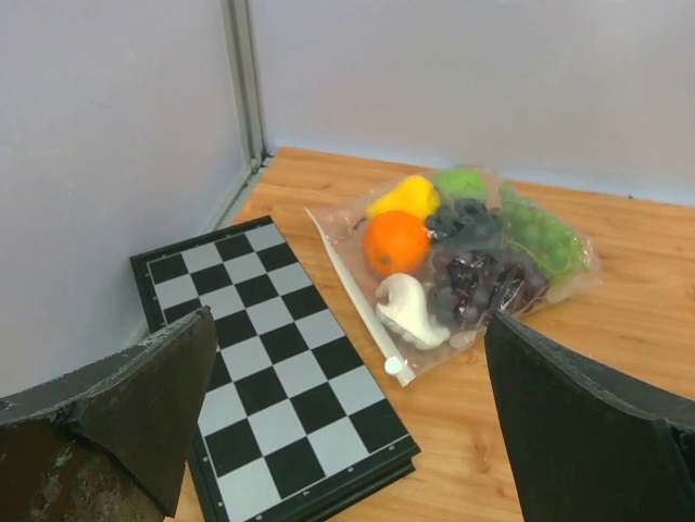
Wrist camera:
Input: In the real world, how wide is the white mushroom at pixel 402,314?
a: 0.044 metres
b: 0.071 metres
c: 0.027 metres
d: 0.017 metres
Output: a
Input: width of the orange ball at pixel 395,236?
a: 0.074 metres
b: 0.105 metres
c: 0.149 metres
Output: a
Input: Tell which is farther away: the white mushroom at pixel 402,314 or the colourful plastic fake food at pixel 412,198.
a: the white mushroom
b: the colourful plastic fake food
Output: b
